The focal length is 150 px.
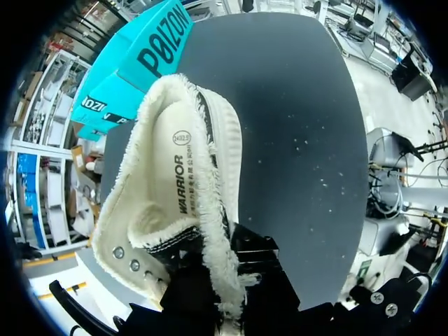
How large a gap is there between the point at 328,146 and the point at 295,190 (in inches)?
3.72

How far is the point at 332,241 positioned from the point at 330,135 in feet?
0.600

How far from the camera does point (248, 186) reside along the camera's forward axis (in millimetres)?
231

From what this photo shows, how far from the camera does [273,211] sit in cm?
21.9

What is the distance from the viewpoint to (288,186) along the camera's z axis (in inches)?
8.51

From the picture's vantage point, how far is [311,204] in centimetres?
20.4

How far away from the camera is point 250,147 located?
0.235 meters

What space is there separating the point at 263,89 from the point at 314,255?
1.016ft

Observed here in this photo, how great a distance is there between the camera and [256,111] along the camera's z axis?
0.776ft

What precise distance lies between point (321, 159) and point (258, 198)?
4.82 inches

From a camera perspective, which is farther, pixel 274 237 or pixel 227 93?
pixel 227 93

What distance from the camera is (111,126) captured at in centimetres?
32.7

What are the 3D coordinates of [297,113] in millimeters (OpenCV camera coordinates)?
(119, -101, 219)

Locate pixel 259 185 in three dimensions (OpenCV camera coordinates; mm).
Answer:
(49, 22, 227)

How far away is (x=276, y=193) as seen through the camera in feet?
0.721

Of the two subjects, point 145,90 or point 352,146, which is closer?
point 352,146

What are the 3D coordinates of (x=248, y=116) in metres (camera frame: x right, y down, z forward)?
(0.034, -0.095, 0.240)

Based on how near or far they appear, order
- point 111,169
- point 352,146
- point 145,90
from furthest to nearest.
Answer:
1. point 111,169
2. point 145,90
3. point 352,146

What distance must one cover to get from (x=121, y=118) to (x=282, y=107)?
379 millimetres

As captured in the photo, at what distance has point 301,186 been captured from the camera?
8.28 inches

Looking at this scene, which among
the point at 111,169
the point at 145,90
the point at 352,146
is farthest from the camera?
the point at 111,169

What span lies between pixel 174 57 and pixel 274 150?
1.081 feet

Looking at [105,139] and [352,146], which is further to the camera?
[105,139]
